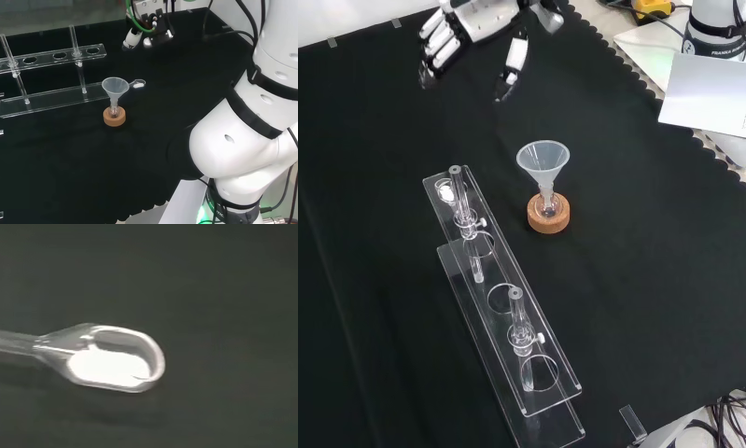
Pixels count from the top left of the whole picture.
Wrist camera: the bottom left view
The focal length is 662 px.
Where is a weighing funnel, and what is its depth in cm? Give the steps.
Location: (86, 357)
Edge pixels: (65, 378), (72, 326)
Span in pixels = sqrt((72 - 65)^2 + (378 - 326)^2) = 52 px
Real span: about 3.1 cm
Distance from the camera = focal length * real span / span in pixels = 662 * 3.1 / 52 = 39.5 cm
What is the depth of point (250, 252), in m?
0.467
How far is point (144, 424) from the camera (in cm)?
37.1
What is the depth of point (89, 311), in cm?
41.1
